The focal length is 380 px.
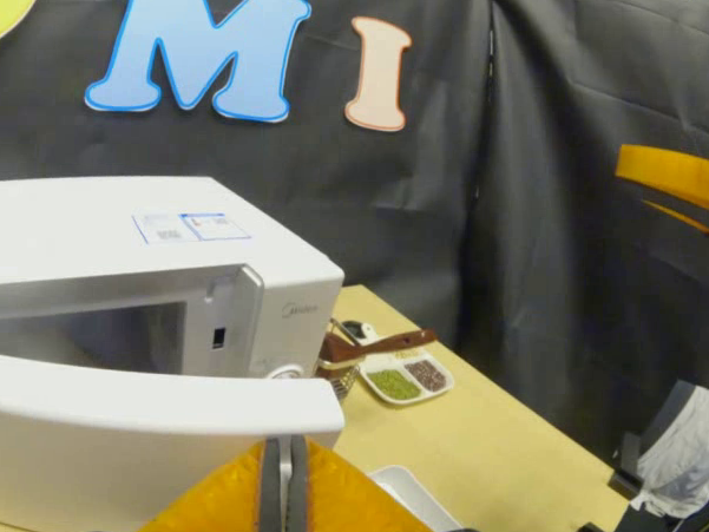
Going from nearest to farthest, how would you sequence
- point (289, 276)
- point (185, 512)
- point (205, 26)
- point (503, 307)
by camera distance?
point (185, 512), point (289, 276), point (205, 26), point (503, 307)

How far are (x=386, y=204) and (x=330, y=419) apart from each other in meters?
0.739

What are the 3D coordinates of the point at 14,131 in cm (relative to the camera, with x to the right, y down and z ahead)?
(-44.3, -21.8, 32.1)

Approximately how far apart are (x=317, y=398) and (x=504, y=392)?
1.991ft

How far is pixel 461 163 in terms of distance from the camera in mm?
937

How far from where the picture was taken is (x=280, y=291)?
269mm

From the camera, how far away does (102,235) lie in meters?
0.233

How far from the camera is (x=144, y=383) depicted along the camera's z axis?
0.118 metres

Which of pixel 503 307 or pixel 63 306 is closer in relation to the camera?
pixel 63 306

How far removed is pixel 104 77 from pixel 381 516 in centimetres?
61.3

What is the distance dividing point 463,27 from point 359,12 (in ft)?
1.208

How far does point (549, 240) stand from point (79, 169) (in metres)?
1.039

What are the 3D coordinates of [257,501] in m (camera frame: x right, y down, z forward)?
(-0.024, 0.077, 0.086)

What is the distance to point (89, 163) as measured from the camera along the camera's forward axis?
0.431 m

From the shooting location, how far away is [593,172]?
0.807 metres

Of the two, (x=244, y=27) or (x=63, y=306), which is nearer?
(x=63, y=306)

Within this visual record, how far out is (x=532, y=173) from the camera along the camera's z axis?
895 mm

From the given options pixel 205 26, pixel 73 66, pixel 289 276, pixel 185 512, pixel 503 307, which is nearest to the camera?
pixel 185 512

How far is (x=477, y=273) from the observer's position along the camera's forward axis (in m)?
1.021

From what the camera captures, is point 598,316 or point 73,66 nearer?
point 73,66

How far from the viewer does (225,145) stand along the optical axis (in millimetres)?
577

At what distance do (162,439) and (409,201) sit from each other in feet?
2.730

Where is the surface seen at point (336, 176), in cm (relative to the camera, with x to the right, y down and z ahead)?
(-3.1, -20.6, 74.4)
